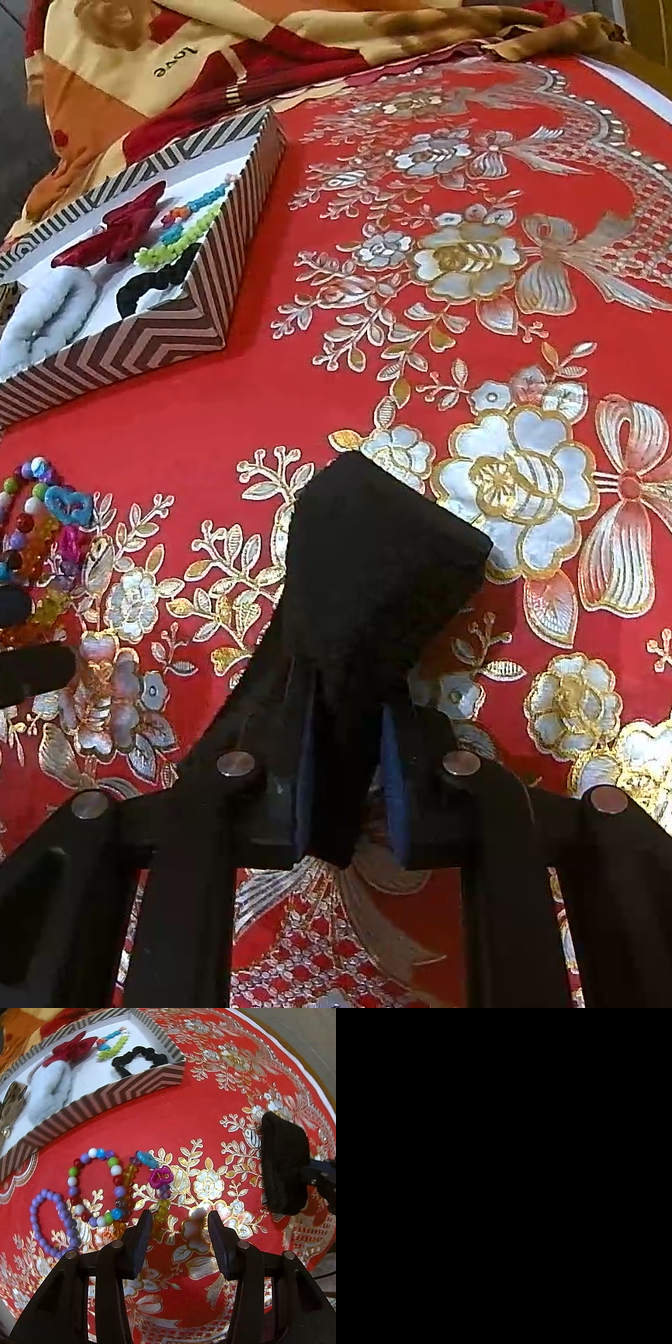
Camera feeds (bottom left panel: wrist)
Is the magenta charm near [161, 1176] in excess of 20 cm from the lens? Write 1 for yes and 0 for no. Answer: 0
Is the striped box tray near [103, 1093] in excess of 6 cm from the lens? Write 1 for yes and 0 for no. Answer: 1
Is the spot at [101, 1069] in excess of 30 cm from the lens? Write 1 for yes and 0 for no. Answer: 0
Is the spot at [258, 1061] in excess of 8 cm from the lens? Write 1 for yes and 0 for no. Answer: 1
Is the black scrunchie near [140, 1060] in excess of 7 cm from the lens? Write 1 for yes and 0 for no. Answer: 1
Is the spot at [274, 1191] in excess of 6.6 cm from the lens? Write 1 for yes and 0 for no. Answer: 1
